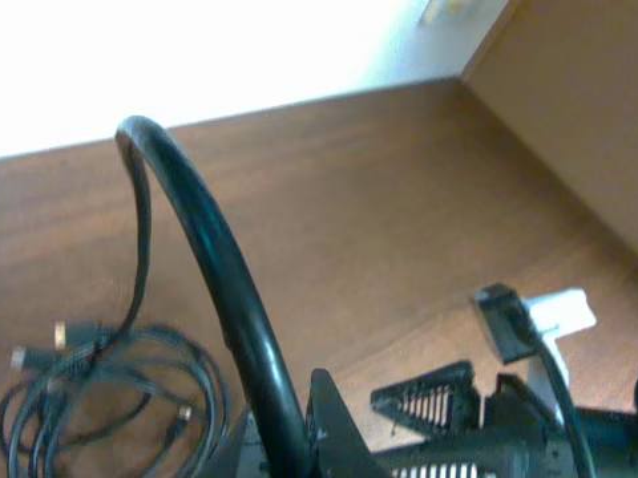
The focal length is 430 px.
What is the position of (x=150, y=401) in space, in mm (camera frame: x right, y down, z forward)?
(-159, 154, 401)

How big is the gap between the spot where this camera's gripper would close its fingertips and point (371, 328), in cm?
44.3

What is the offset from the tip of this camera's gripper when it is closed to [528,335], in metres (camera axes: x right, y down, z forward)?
(0.123, 0.021, 0.153)

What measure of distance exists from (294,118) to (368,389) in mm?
433

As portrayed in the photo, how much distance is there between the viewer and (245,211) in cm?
56.2

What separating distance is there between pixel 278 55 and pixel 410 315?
0.406 meters

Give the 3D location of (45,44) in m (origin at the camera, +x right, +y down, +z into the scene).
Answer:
(-0.276, -0.196, 0.423)

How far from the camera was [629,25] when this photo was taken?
72.3 cm

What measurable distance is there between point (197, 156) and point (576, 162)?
711 millimetres

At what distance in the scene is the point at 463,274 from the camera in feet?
2.065

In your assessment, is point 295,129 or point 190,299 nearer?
point 190,299

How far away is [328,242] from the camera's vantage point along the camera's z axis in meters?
0.581

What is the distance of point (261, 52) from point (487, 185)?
0.448 metres

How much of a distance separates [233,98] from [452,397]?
0.506 metres

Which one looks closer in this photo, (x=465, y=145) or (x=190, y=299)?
(x=190, y=299)

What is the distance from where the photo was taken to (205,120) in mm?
630

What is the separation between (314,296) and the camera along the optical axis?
0.526 m

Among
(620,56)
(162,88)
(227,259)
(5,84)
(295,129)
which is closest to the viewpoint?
(227,259)

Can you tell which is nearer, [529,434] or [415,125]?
[529,434]

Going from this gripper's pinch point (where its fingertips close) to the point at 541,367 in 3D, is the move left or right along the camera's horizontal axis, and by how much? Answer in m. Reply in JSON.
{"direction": "right", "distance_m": 0.135}

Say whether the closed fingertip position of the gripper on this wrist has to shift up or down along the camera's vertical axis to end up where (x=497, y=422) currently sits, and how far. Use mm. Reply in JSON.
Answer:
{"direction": "down", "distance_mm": 72}

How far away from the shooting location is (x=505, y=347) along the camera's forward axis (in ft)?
0.827

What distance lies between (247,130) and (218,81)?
0.277 ft

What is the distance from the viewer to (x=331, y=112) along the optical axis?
742 mm

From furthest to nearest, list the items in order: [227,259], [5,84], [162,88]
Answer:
[162,88]
[5,84]
[227,259]

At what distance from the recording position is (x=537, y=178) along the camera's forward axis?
2.758 ft

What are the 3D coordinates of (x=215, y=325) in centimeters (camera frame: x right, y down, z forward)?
(-11.2, 9.4, 46.4)
